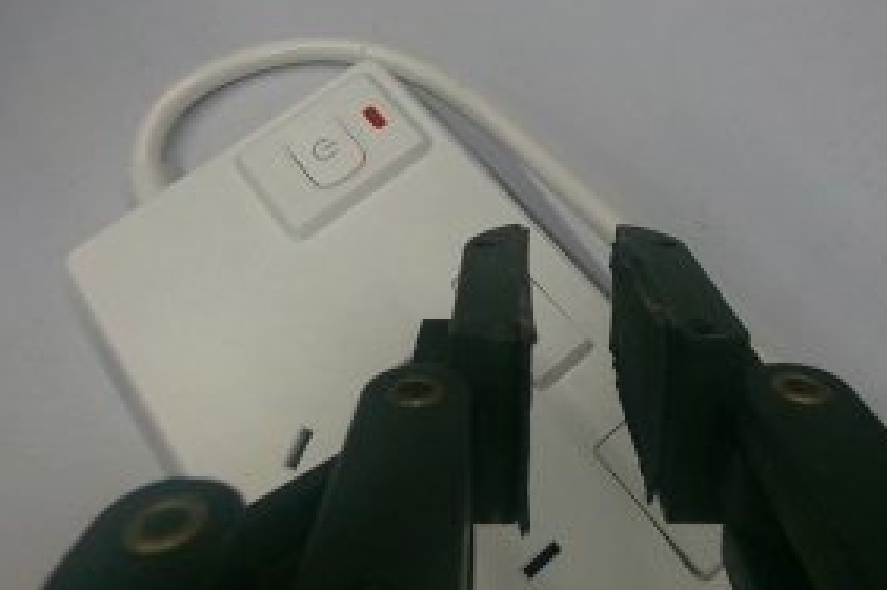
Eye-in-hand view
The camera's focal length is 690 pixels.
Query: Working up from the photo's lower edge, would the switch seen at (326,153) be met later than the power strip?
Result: yes
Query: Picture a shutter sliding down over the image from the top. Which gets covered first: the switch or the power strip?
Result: the switch
